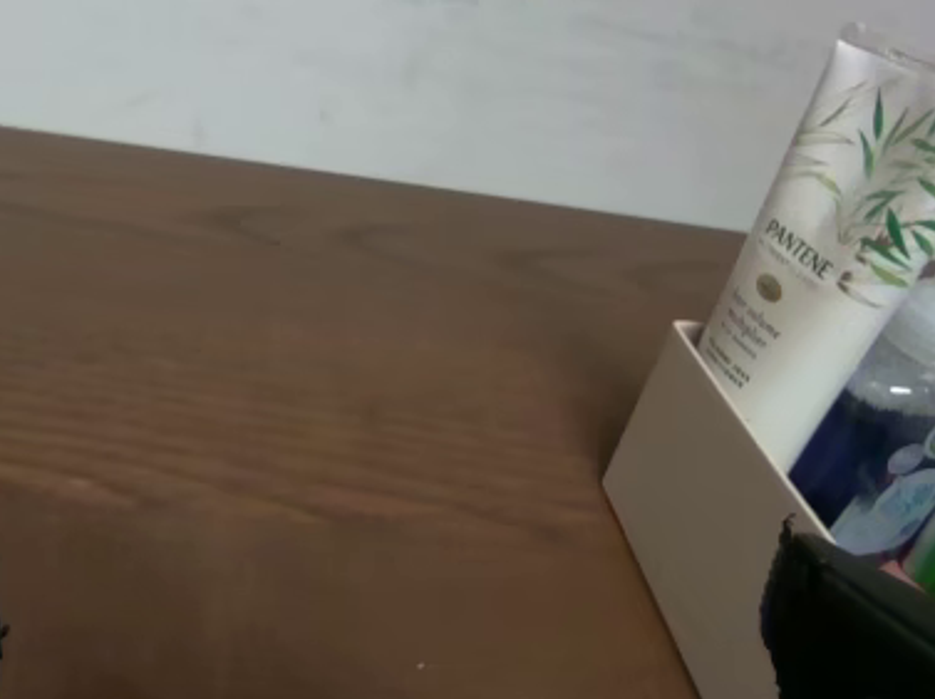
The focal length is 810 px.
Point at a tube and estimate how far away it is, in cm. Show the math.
Location: (913, 122)
Edges: (771, 188), (910, 283)
Size in the image = √((910 - 771)² + (283 - 188)²) = 168 px
Actual size ≈ 5.3 cm
Depth = focal length · actual size / size in the image = 810 · 5.3 / 168 = 25.6 cm
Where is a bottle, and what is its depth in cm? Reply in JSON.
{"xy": [901, 432], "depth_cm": 29.6}
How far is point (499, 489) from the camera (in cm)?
35.9
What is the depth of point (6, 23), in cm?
55.1
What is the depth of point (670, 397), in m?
0.311
